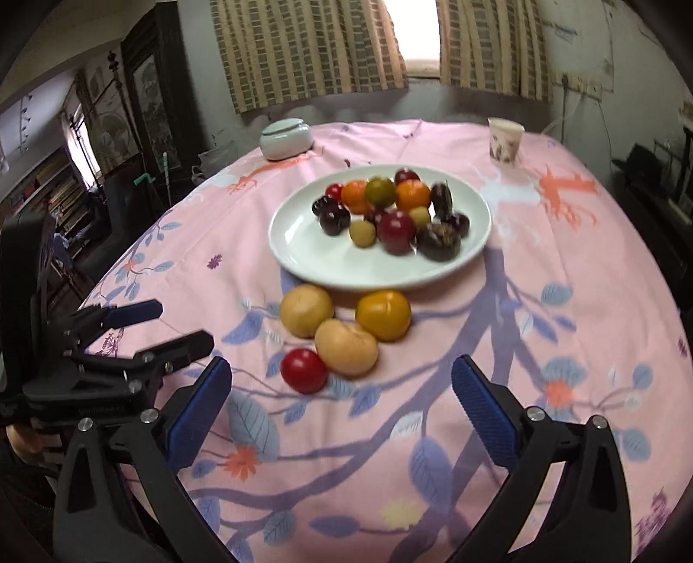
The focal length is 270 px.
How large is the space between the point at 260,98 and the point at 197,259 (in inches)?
45.55

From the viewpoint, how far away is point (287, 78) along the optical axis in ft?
3.35

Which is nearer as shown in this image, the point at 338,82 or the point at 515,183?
the point at 515,183

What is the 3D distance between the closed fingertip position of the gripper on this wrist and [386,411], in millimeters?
70

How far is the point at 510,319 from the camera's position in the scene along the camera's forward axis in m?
0.19

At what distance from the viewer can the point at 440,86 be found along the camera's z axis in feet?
2.82

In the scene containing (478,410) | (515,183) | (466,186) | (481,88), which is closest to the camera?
(478,410)

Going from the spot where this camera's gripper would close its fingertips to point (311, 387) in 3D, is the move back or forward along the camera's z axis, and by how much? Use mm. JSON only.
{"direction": "forward", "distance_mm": 45}

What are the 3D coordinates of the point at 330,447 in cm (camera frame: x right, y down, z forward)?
(-0.8, 10.8, 15.2)

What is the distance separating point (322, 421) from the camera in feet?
0.55

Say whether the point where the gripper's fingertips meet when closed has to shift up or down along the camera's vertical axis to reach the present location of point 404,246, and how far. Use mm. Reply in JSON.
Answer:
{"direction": "up", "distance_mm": 73}

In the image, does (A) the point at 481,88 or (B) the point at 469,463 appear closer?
(B) the point at 469,463

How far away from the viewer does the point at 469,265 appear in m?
0.25

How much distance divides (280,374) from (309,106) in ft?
4.43

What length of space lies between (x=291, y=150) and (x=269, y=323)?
50.1 centimetres

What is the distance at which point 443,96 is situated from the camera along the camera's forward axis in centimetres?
88.8

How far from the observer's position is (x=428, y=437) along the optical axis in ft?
0.48

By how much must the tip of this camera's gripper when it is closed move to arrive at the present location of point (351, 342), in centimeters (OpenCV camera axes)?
(0.5, 0.3, 4.6)

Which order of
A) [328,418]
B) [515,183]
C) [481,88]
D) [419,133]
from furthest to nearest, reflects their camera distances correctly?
[481,88], [419,133], [515,183], [328,418]

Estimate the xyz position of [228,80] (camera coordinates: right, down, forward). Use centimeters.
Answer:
(-61.8, -109.8, 103.1)

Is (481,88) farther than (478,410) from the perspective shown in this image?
Yes

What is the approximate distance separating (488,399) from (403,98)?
4.134 feet

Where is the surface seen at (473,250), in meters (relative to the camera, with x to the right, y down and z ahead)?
(0.114, -0.029, 0.214)

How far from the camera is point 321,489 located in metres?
0.13

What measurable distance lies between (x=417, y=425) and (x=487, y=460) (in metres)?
0.06

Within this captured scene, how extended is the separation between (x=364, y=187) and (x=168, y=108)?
66.09 inches

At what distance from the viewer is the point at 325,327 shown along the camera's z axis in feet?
0.60
